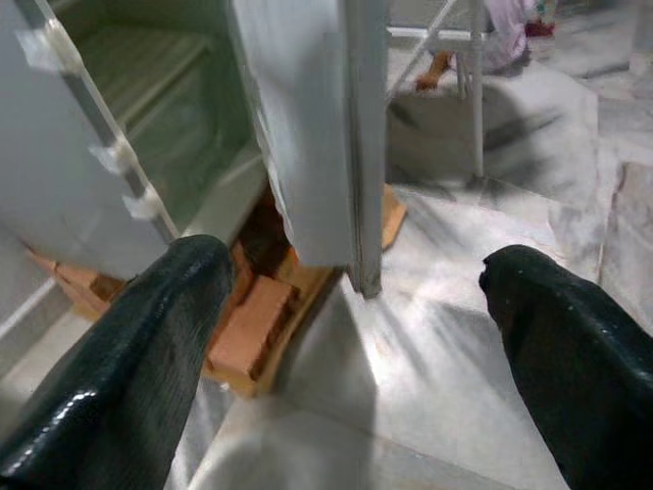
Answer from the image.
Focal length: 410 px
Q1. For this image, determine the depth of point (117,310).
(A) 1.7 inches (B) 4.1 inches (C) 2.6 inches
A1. (C)

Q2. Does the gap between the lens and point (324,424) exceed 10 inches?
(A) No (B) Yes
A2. (B)

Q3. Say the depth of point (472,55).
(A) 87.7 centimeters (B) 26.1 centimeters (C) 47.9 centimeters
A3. (A)

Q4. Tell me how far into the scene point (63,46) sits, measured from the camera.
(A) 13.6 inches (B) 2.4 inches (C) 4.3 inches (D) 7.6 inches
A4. (A)

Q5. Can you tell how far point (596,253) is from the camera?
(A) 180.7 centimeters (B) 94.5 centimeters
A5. (B)

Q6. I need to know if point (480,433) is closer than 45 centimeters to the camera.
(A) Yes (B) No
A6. (B)

